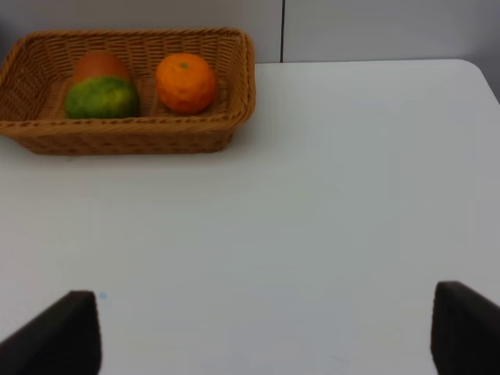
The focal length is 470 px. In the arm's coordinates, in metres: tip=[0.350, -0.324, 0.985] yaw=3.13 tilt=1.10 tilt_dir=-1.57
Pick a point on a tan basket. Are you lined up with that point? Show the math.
Tan basket: at (126, 133)
Where the gripper would land if it went straight down: below the picture
Offset right in the picture ≈ -0.137 m
Offset up in the picture ≈ 0.303 m
Picture right, in the arm's axes = (cos(yaw), sin(yaw)) = (cos(3.13), sin(3.13)) = (-1.000, 0.012)
Picture up, in the arm's axes = (-sin(yaw), cos(yaw)) = (-0.012, -1.000)
Move = offset right · picture right + offset up · picture up = -0.137 · (-1.000, 0.012) + 0.303 · (-0.012, -1.000) = (0.133, -0.305) m
Goal = tip + move = (0.350, -0.324) + (0.133, -0.305) = (0.483, -0.629) m
Distance to move = √(0.133² + (-0.305)²) = 0.333 m
Lined up (within 0.02 m)? 0.333 ≥ 0.02, so no
